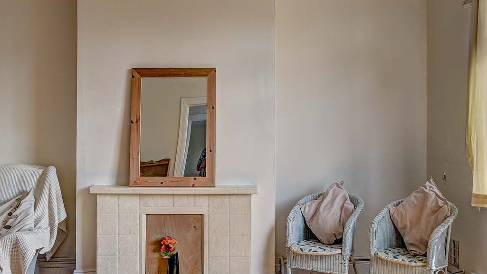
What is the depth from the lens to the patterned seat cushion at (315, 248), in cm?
375.8
